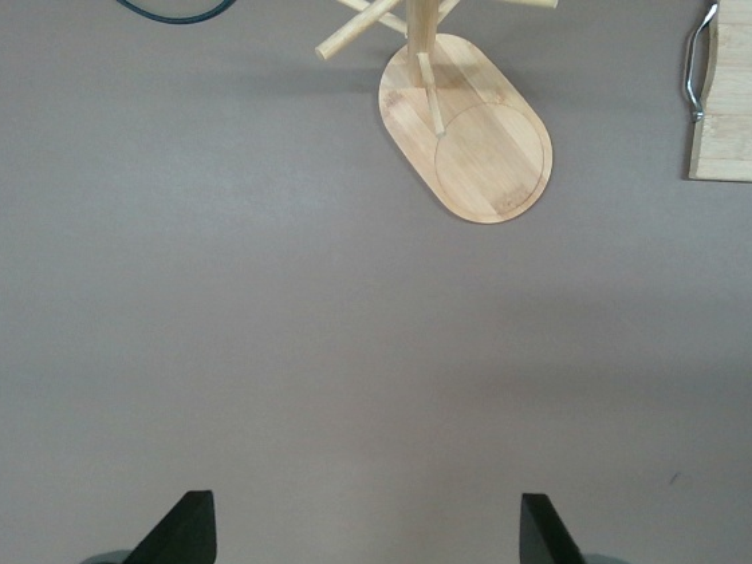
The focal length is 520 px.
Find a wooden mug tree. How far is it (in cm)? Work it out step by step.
Pixel: (468, 133)
Endpoints: (393, 138), (487, 59)
Apparent span = √((487 - 393)² + (138 - 59)²) = 123 px
Physical span ≈ 13.0 cm
Depth = focal length × physical span / apparent span = 520 × 13.0 / 123 = 55.0 cm
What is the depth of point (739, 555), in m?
0.657
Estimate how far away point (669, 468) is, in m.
0.638
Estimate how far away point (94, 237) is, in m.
0.600
